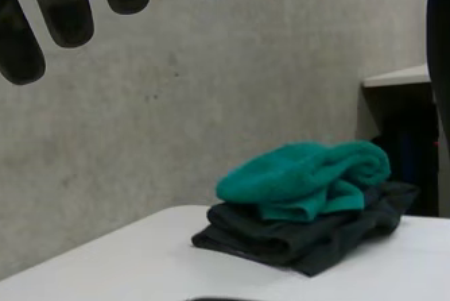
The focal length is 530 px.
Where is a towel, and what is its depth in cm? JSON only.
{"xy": [303, 181], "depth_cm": 63.6}
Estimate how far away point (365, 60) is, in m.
1.79
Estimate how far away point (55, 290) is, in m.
0.67
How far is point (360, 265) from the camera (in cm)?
62.0
